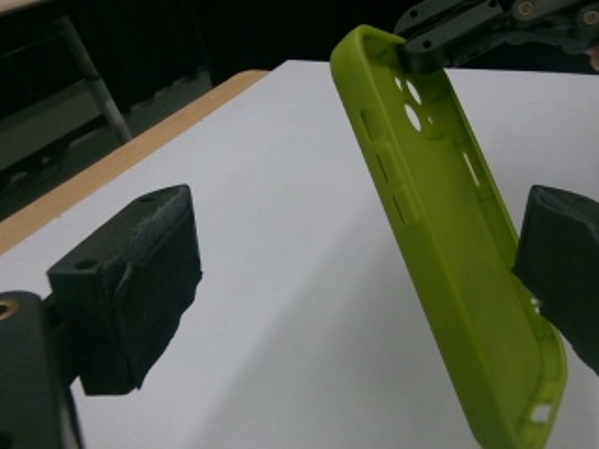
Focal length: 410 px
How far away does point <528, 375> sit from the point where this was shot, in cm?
Looks like 15.4 cm.

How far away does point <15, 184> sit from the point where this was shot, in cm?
Looks like 194.2 cm.

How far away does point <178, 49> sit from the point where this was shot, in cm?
Looks like 246.2 cm.

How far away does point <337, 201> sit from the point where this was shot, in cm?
Looks like 34.6 cm.

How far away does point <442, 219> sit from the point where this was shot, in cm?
Looks like 14.9 cm.

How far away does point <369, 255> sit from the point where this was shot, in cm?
Looks like 29.0 cm.

